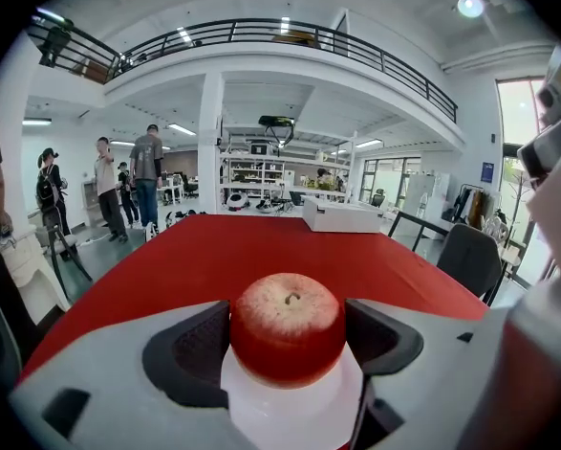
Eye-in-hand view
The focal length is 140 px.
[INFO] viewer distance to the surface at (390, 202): 4.89 metres
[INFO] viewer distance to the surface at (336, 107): 2.61 metres
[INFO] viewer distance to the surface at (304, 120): 3.57 metres
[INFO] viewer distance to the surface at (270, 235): 0.37 metres
